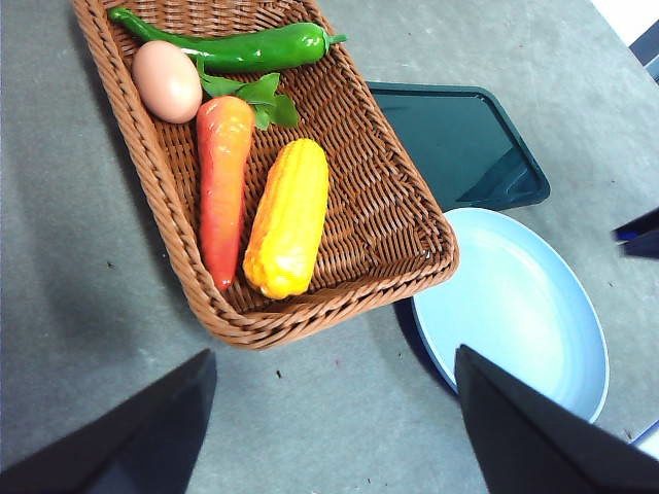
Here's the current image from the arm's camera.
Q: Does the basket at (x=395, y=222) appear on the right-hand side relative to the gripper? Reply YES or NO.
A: YES
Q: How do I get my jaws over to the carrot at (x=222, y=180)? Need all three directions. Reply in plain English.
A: 3.0 inches left, 0.2 inches up and 7.8 inches forward in the hand's frame.
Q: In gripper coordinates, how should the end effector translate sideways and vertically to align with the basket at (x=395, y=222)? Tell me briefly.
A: Shift 1.8 inches right and 1.5 inches down.
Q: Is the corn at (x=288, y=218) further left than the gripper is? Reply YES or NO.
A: YES
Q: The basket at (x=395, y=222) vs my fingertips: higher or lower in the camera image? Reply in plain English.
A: The basket at (x=395, y=222) is higher in the camera image.
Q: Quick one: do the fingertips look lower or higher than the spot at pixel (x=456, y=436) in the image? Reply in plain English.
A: In the image, the fingertips appear higher than the spot at pixel (x=456, y=436).
